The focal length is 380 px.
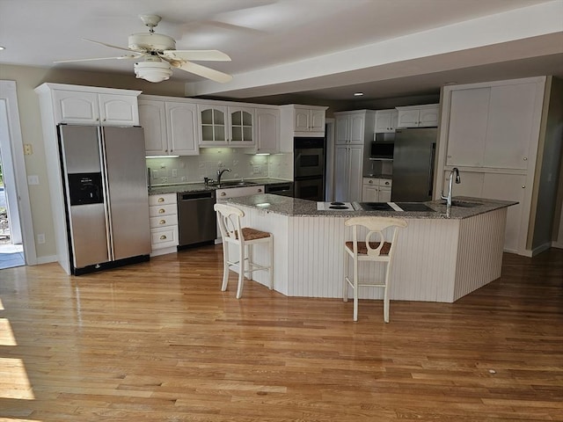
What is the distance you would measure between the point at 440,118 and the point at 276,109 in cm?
271

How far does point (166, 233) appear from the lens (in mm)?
5336

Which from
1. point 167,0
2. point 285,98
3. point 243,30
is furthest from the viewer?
point 285,98

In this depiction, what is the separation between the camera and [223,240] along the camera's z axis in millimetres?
4008

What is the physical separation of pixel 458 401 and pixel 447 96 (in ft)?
15.1

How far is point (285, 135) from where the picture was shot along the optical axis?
22.1ft

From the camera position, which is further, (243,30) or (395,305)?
(395,305)

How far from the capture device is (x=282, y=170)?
6.95m

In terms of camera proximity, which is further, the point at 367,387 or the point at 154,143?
the point at 154,143

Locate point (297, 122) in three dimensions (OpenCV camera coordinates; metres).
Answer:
(0.29, -1.56, 6.63)

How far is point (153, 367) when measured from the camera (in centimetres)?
268

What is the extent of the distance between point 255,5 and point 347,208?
2.05 meters

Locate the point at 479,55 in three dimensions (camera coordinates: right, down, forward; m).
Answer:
(1.65, -1.29, 3.13)

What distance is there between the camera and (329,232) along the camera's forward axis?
380cm

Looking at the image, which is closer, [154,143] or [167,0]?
[167,0]

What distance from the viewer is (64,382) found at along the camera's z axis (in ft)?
8.23

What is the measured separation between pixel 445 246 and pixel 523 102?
8.91ft

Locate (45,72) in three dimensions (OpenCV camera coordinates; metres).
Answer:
(-2.95, -1.73, 4.70)

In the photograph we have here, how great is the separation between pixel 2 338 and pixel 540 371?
13.6 feet

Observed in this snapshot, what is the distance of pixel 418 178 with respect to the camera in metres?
6.40

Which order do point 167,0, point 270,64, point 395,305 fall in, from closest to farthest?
point 167,0 < point 395,305 < point 270,64

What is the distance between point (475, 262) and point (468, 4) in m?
2.55

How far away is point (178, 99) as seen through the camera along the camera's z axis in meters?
5.45
